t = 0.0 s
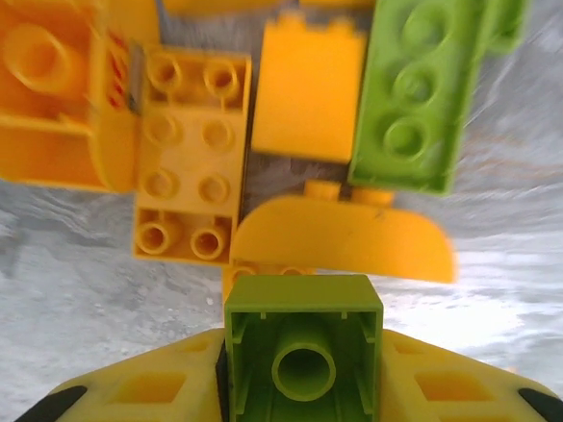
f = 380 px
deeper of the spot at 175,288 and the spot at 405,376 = the spot at 175,288
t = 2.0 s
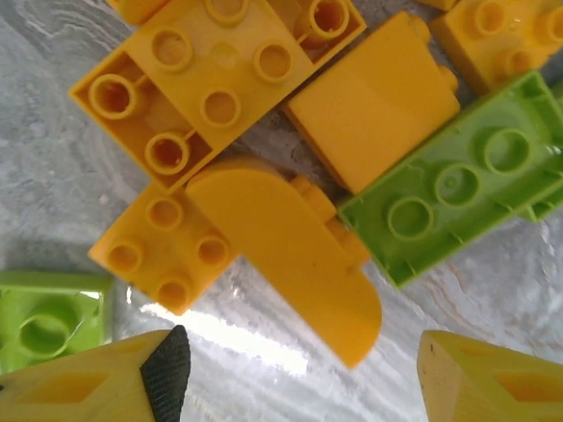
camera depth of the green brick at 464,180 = 10.7 centimetres
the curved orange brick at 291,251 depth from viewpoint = 8.8 centimetres
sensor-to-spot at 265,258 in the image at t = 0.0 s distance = 10.4 centimetres
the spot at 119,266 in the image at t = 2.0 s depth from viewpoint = 10.3 centimetres
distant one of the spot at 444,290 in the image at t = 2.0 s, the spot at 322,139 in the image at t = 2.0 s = the spot at 444,290 in the image at t = 2.0 s
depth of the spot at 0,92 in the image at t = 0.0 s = 9.3 centimetres
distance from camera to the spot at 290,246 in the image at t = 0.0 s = 10.4 centimetres
